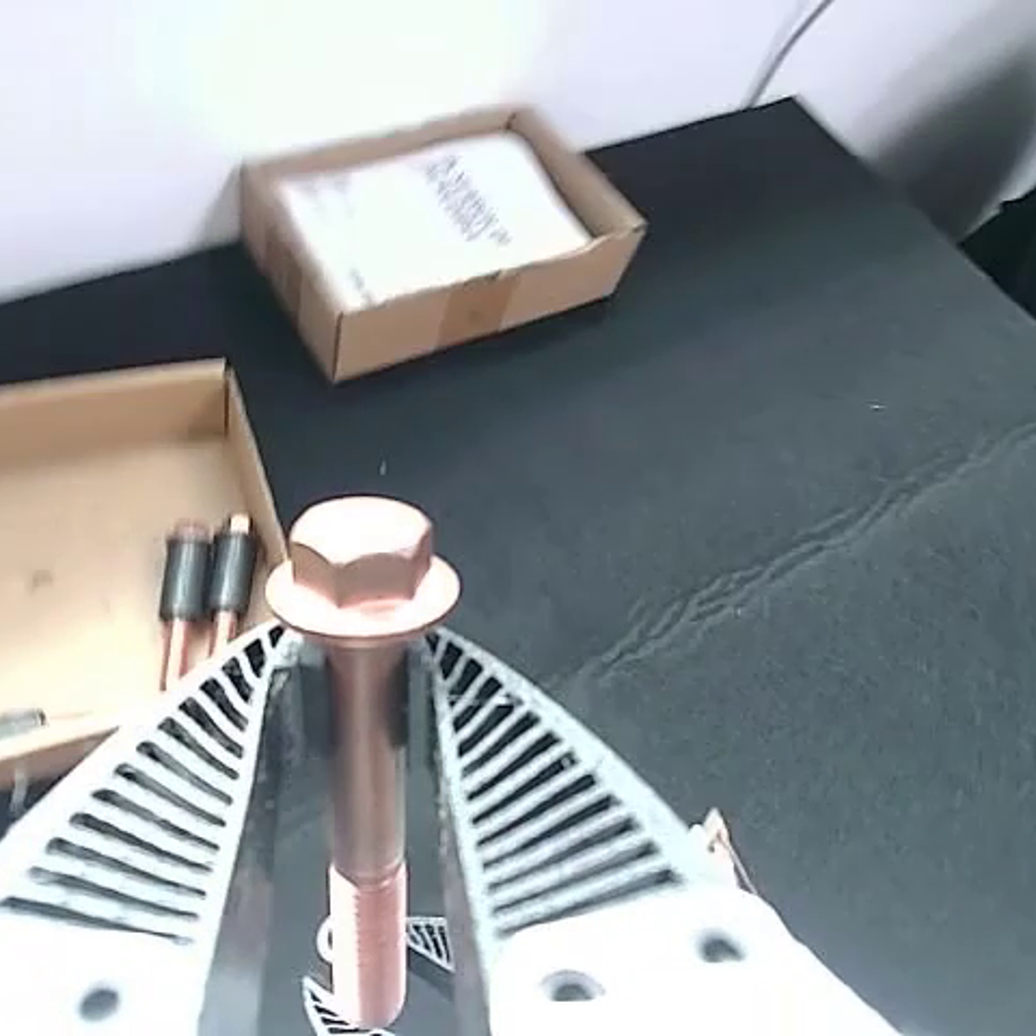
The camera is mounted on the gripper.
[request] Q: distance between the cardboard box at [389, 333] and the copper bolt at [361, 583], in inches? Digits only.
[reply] 18.0
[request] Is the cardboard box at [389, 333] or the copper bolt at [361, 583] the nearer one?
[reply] copper bolt
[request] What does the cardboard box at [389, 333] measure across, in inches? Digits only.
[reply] 5.8
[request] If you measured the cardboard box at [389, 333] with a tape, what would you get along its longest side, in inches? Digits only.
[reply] 9.0
